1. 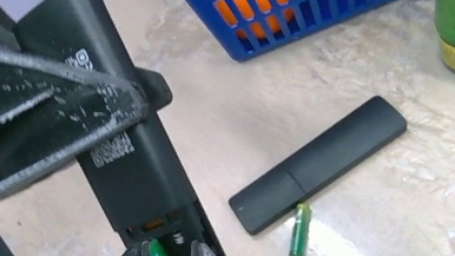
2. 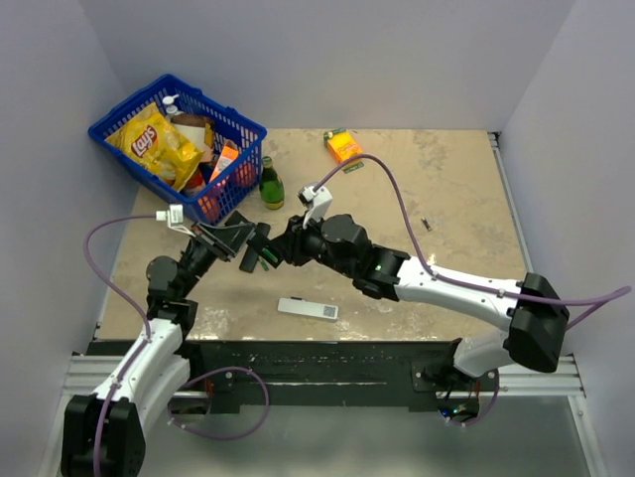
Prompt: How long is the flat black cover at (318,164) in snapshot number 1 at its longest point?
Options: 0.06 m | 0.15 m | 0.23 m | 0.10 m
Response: 0.15 m

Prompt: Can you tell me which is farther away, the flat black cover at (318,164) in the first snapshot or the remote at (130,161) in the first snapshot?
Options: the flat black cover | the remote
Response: the flat black cover

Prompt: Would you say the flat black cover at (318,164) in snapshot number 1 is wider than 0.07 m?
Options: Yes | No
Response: No

